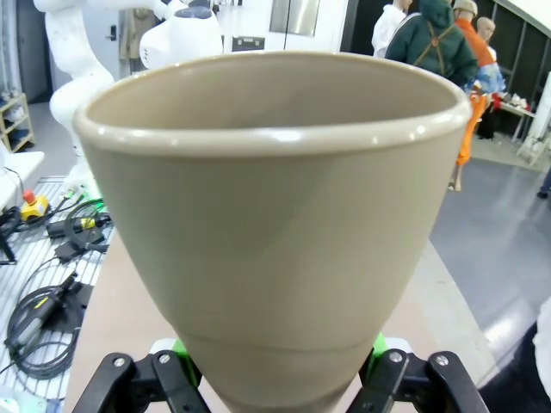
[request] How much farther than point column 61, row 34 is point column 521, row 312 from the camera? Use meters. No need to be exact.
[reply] ~1.0 m
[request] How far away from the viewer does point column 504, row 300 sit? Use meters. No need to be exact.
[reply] ~1.6 m
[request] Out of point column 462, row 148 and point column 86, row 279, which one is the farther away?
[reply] point column 462, row 148
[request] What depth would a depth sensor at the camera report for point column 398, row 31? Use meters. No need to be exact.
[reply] ~1.5 m
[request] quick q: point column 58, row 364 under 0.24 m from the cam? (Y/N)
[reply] N
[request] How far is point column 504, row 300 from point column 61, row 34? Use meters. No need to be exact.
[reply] ~2.5 m
